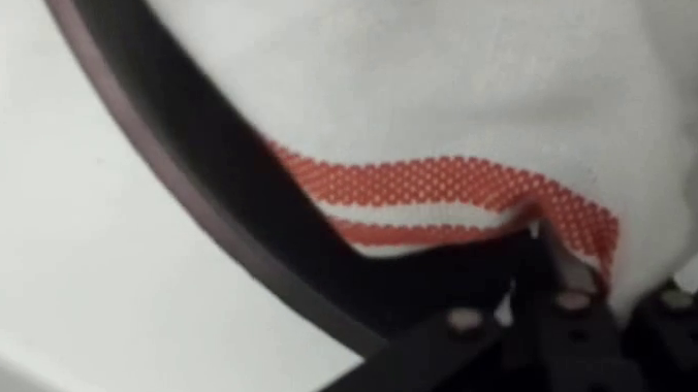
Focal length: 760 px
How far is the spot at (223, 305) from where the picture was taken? Roughly 23.9 cm.
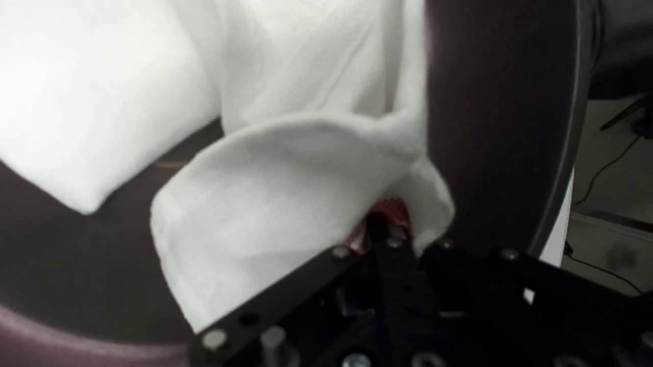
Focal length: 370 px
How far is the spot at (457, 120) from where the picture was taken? Roughly 16.6 cm.
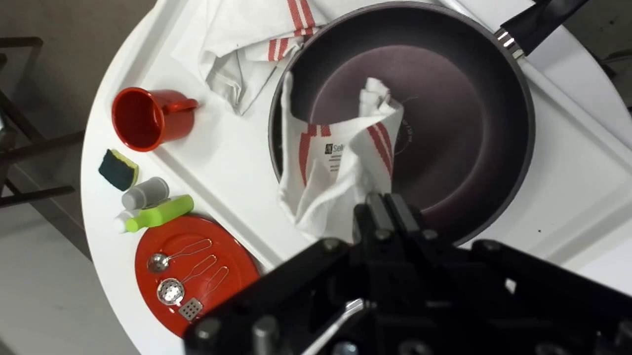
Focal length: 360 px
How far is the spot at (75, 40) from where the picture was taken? Roughly 148.2 cm.
